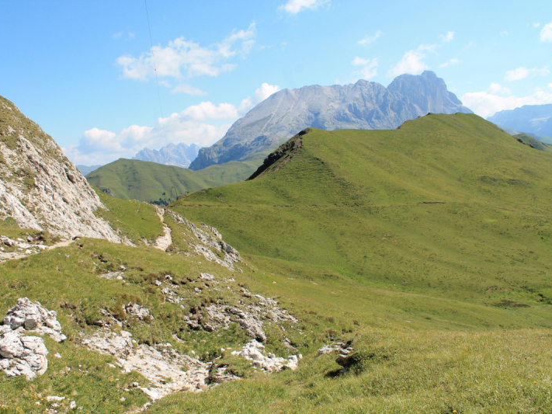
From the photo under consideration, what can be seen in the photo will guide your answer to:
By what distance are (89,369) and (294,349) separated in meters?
14.9

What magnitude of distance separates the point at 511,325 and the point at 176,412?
60244 mm

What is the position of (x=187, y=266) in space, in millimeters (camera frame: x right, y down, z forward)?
(-9768, 6516, 32324)

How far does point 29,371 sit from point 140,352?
741 centimetres

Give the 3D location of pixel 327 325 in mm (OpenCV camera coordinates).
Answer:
(4840, 11269, 28530)

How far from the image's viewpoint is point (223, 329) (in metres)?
24.5

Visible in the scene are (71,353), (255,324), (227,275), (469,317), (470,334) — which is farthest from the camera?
(469,317)

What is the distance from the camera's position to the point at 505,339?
19276 mm

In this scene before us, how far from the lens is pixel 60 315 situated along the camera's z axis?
17692 mm

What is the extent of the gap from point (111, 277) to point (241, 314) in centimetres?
1152

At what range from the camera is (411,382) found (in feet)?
43.8

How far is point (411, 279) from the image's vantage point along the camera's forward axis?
250 ft

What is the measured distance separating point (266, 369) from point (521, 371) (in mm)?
13677

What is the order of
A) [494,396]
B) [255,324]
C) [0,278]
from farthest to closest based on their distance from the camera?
[255,324] → [0,278] → [494,396]

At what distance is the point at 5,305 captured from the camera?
1685cm

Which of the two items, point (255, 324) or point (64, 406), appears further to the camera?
point (255, 324)

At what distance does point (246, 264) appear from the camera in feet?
211

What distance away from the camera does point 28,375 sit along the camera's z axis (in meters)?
12.3

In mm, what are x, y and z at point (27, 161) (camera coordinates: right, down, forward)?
(-37401, -6851, 43292)

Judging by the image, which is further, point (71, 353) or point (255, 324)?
point (255, 324)

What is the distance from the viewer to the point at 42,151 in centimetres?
4875

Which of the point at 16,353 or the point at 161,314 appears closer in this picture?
the point at 16,353

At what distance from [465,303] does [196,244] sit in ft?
185
